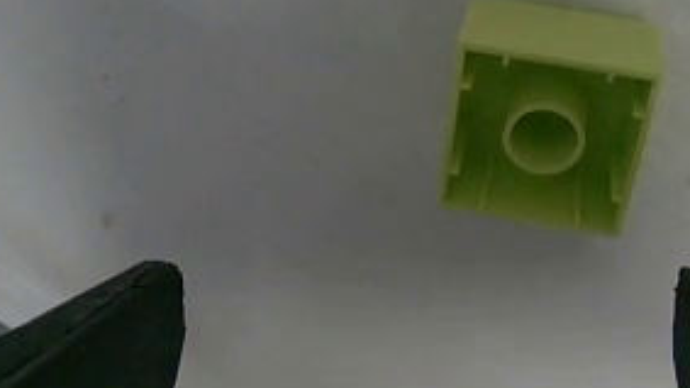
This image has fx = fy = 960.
Prompt: Measure the width of the smaller green lego near 559,84 from the image. No need to be exact.
Response: 3 cm

